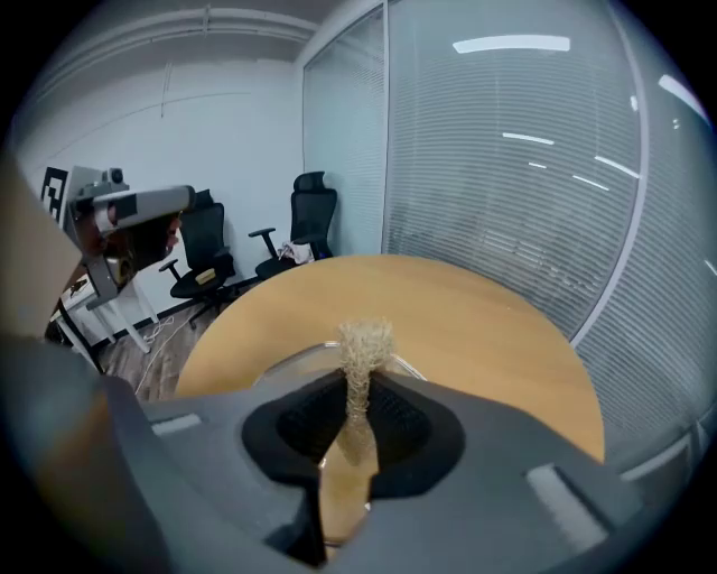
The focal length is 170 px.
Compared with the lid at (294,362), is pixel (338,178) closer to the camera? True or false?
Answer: False.
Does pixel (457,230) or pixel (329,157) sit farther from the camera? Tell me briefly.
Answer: I think pixel (329,157).
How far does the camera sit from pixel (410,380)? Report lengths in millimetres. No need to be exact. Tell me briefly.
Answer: About 91 millimetres.
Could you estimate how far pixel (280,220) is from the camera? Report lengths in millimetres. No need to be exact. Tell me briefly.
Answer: The camera is 1709 millimetres from pixel (280,220).
